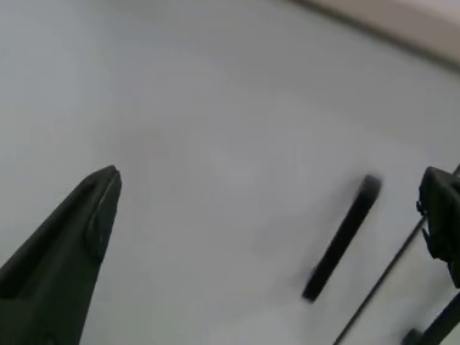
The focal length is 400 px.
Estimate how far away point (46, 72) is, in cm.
32.9
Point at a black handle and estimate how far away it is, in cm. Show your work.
Pixel: (338, 256)
Endpoints: (308, 300), (377, 176)
Size in pixels = √((377 - 308)² + (300 - 176)²) = 142 px
Actual size ≈ 10.1 cm
Distance = focal length × actual size / size in pixels = 400 × 10.1 / 142 = 28.5 cm
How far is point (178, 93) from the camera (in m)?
0.289
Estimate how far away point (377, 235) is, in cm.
27.6
